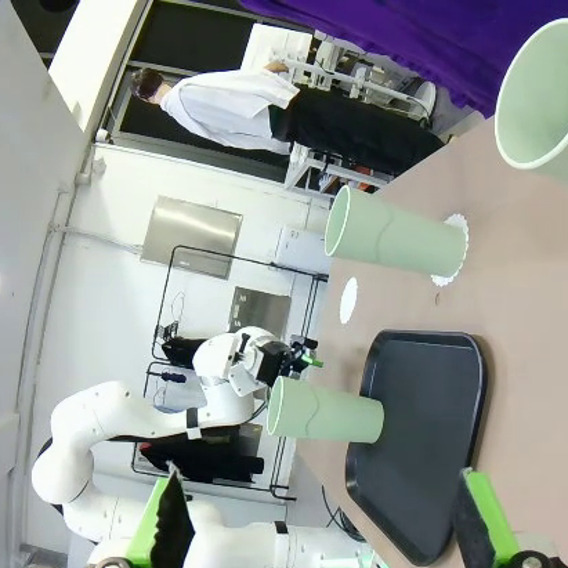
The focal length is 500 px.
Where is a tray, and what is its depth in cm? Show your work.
Location: (419, 442)
Endpoints: (392, 542), (435, 333)
Apparent size = √((435 - 392)² + (542 - 333)²) = 213 px
Real size ≈ 26.5 cm
Depth = focal length · real size / apparent size = 500 · 26.5 / 213 = 62.2 cm
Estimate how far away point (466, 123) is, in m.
2.429
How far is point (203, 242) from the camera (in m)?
4.227
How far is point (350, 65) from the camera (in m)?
3.259
